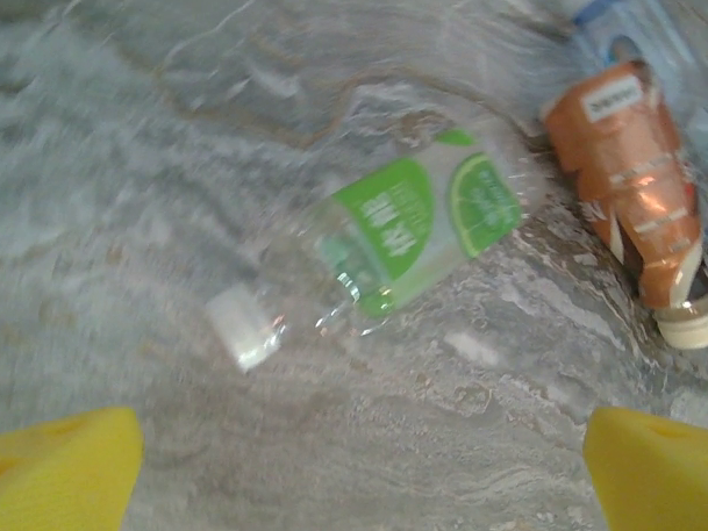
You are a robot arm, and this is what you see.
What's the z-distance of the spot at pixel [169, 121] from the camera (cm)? It's roughly 22.7 centimeters from the lens.
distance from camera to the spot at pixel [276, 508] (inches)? The camera is 8.0 inches from the spot at pixel [276, 508].
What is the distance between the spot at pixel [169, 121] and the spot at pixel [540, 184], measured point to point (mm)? Looks like 215 millimeters.
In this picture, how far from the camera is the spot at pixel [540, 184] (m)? Roughly 0.279 meters.
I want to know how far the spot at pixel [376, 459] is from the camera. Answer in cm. 22.0 centimeters.
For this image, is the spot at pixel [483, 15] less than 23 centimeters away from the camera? no
